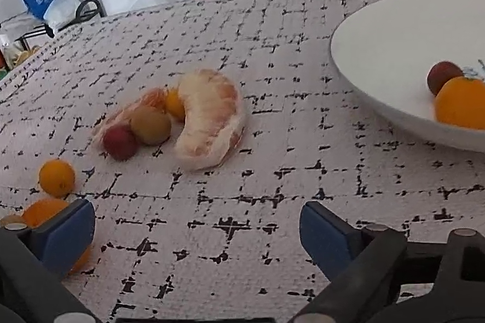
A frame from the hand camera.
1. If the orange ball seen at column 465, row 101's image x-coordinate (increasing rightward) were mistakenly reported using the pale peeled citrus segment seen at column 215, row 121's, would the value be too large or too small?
too small
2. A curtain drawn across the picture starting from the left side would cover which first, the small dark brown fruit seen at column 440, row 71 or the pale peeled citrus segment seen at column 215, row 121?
the pale peeled citrus segment
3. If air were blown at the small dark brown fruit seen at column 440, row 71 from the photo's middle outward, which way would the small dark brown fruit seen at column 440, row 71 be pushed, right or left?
right
